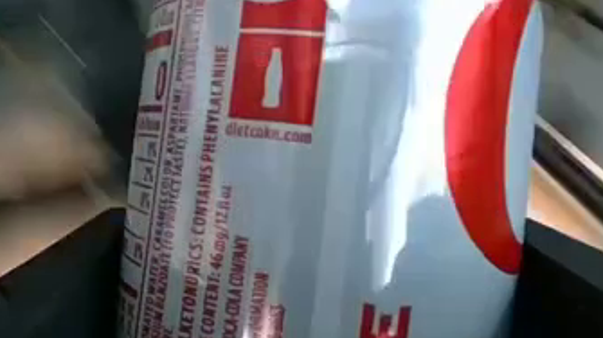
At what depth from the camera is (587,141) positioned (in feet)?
6.129

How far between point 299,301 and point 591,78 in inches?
90.89

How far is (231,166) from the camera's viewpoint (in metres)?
0.074

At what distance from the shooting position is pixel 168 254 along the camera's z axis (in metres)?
0.077

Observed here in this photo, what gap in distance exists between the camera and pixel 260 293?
2.91 inches

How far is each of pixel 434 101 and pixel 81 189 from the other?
580 millimetres

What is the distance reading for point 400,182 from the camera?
75 millimetres

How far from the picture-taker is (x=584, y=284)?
79 mm

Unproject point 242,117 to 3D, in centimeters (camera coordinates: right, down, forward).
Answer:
(-0.8, -0.7, 7.4)

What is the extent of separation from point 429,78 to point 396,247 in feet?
0.072

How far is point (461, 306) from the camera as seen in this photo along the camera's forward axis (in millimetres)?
79

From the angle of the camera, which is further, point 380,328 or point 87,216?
point 87,216

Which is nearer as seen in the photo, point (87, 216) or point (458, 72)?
point (458, 72)

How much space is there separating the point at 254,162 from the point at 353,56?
0.72 inches

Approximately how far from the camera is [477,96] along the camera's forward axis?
0.078m

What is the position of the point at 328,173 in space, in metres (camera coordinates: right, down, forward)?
(0.003, 0.000, 0.074)

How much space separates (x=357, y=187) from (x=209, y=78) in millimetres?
24

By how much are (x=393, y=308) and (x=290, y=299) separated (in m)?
0.013

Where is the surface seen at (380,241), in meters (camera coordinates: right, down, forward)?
(0.010, 0.009, 0.075)

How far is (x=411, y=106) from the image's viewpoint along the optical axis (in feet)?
0.246

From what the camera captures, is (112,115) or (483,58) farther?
(112,115)
